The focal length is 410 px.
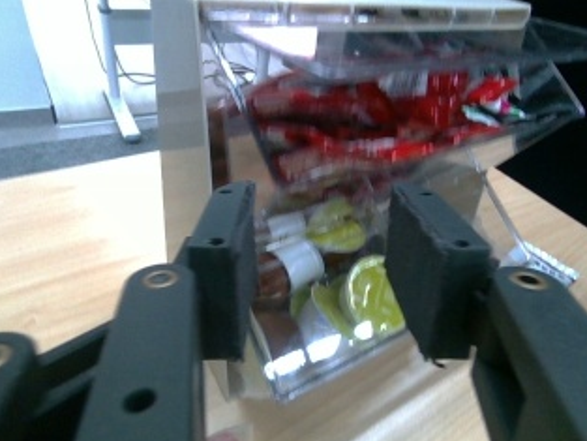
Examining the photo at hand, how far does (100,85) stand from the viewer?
194.0cm

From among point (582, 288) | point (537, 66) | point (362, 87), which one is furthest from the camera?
point (582, 288)

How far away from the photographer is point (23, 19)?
140.7cm

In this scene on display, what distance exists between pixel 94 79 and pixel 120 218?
1.87 m

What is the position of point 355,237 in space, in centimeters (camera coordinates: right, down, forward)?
(4.7, 1.3, 30.8)

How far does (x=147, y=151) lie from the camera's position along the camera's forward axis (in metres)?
1.60

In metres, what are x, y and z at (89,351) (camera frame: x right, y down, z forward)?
(-0.036, 0.023, 0.071)

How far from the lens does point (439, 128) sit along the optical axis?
0.18 meters

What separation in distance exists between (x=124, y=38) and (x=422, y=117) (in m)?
1.84

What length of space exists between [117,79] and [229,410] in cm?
179.0

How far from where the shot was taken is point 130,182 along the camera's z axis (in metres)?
0.47

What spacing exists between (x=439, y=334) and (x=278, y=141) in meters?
0.10

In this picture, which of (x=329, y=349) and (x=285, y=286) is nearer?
(x=329, y=349)

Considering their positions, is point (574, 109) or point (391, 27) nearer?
point (391, 27)

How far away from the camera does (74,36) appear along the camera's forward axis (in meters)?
1.74

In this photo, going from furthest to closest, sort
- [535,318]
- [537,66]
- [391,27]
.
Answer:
[537,66], [391,27], [535,318]

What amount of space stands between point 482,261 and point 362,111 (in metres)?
0.10

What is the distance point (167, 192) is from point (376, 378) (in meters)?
0.22

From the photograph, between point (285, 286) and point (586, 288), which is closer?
point (285, 286)

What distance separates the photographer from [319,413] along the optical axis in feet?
0.99

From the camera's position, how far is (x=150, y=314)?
0.06 meters

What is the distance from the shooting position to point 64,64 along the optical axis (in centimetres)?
187.2

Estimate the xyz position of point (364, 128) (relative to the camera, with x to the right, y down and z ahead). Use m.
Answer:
(0.030, -0.038, 0.170)
